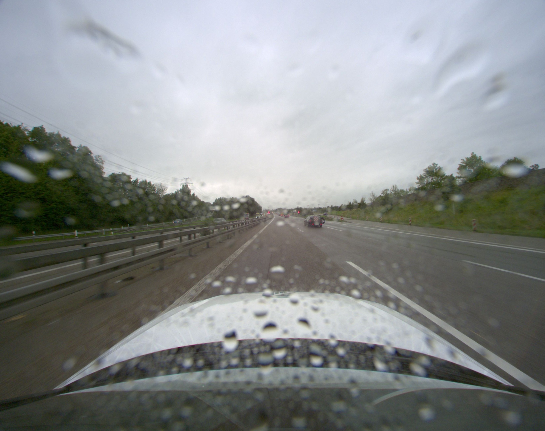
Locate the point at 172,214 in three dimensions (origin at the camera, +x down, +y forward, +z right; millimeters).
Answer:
(257, 78101, -39661)

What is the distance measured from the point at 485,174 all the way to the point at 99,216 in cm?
7418

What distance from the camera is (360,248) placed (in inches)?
362

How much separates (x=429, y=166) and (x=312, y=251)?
54.6 metres

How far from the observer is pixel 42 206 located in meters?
29.8

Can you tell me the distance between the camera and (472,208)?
81.3 ft

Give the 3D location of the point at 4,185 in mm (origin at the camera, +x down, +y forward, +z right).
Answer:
(-3439, 24861, -33129)

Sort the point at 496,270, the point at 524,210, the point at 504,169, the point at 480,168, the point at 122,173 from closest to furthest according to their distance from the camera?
1. the point at 496,270
2. the point at 524,210
3. the point at 480,168
4. the point at 504,169
5. the point at 122,173

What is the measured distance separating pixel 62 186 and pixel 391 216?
194 feet

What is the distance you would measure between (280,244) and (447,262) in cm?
660

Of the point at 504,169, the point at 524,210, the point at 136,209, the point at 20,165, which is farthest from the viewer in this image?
the point at 136,209

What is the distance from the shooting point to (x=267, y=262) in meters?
6.60

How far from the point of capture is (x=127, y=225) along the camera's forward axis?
147 feet

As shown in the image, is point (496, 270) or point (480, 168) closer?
point (496, 270)

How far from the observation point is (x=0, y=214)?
2495 centimetres

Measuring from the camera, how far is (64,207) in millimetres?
35150

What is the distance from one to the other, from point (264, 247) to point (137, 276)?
17.5 ft

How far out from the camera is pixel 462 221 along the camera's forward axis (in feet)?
75.7

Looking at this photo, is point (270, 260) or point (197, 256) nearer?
point (270, 260)

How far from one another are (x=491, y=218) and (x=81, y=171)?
57.8 metres

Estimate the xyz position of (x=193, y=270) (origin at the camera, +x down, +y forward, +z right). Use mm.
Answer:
(1570, 5799, -2340)

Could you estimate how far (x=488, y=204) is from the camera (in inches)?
920

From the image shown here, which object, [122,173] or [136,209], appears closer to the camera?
[136,209]
